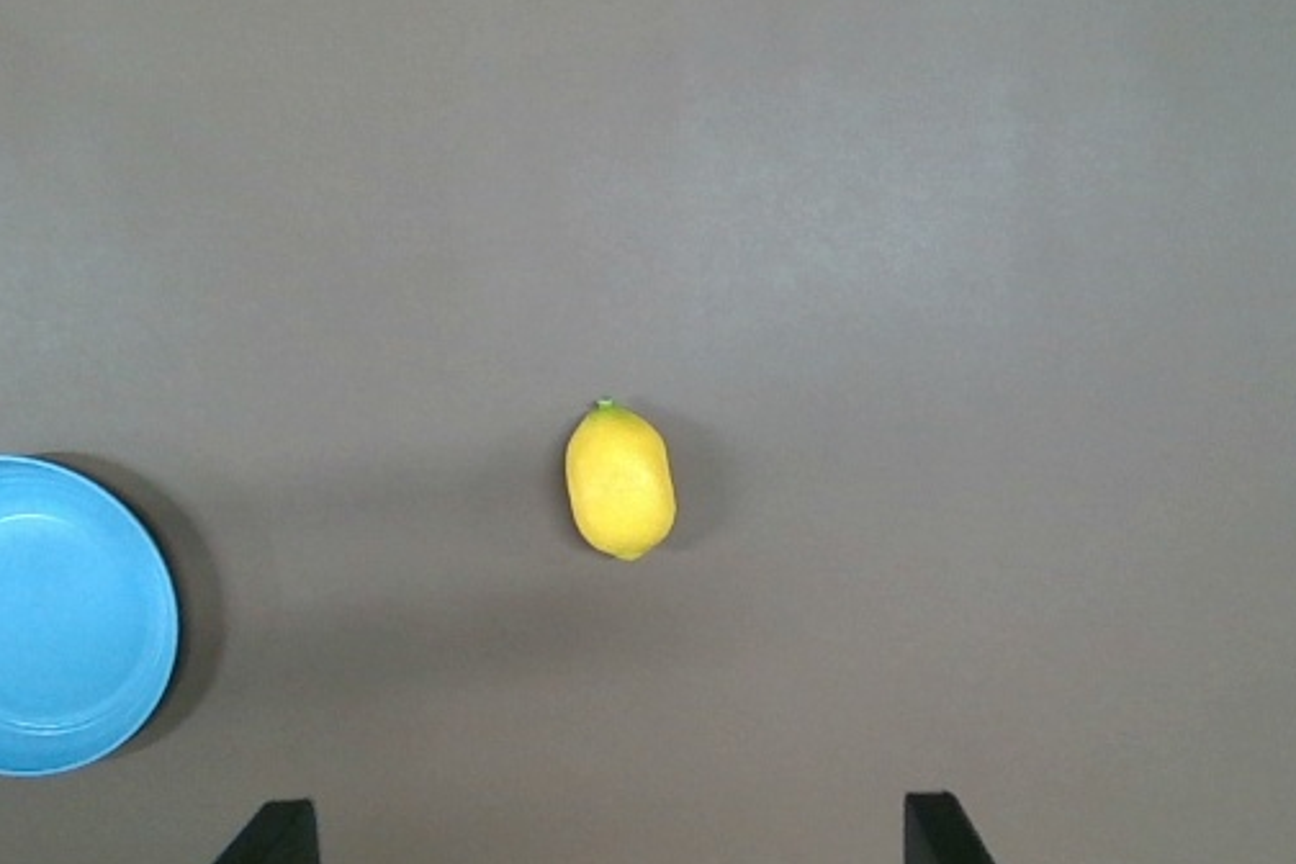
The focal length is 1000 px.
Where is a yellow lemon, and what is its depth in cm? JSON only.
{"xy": [623, 484], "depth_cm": 55.3}
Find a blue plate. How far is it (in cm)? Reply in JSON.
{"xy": [9, 610], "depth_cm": 61.0}
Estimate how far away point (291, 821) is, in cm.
14.0
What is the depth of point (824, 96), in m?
0.577
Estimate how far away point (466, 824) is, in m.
0.634
